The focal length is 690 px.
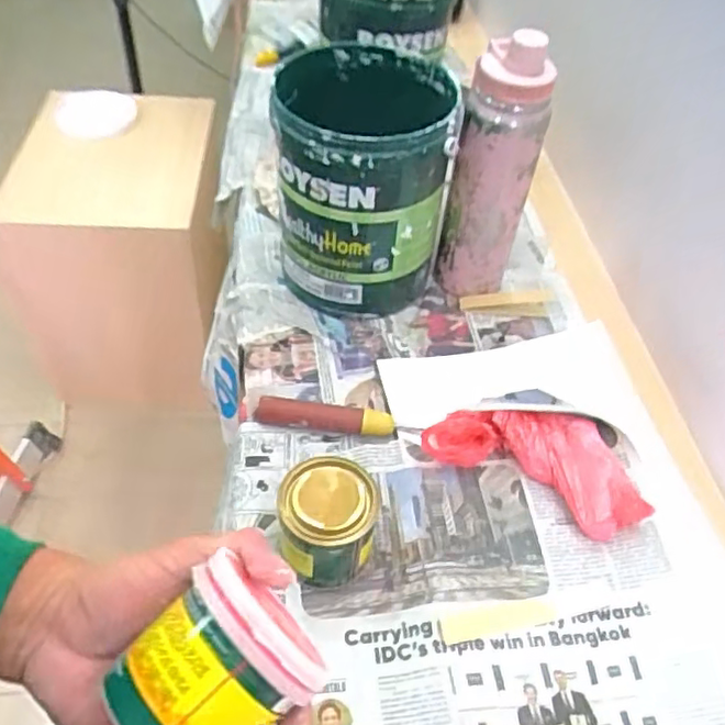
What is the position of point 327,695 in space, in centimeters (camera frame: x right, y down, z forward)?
(-2.4, 23.0, 47.3)

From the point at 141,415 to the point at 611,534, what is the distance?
1.388 m

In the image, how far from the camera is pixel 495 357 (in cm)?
69.5

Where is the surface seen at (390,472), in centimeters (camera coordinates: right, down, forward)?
(2.4, 9.5, 58.7)

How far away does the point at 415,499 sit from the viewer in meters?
0.569

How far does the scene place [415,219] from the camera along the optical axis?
2.113 ft

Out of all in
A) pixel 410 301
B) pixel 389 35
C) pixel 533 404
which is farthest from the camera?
pixel 389 35

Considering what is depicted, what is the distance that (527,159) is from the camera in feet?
2.117

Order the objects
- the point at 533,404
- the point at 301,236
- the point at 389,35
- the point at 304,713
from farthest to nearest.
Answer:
the point at 389,35 > the point at 301,236 > the point at 533,404 > the point at 304,713

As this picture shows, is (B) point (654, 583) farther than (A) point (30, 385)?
No

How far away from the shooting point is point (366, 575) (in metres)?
0.533

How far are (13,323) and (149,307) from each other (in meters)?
0.476

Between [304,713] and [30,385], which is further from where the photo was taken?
[30,385]

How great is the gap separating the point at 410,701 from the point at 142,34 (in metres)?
2.498

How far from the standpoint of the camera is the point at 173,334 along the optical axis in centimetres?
167.1

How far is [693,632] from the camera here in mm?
521

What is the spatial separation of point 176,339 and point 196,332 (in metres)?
0.064

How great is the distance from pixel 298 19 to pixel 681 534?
1.029 m

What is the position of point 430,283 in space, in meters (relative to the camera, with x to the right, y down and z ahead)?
(0.076, -0.088, 0.767)

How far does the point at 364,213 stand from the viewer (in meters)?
0.618

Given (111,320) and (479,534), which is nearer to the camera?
(479,534)

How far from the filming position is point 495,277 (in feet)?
2.458

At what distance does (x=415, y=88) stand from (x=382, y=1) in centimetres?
22.8
